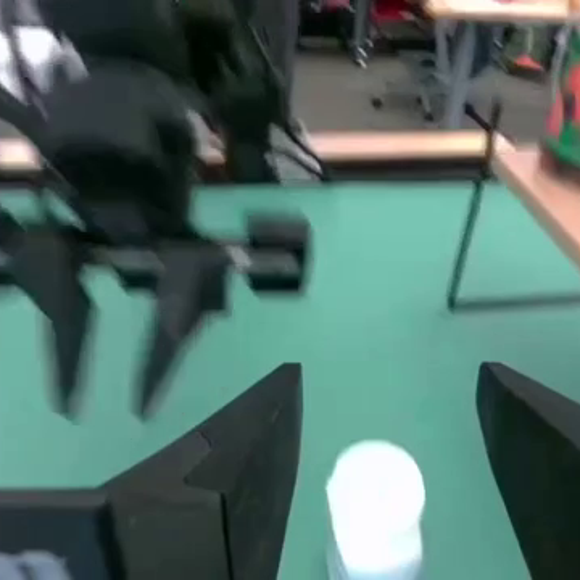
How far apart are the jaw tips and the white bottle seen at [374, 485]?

Around 0.129 m to the white bottle seen at [374, 485].

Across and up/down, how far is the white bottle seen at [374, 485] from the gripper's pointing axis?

The sideways and vertical offset from the gripper's axis to the white bottle seen at [374, 485] is 0.004 m right and 0.099 m down.

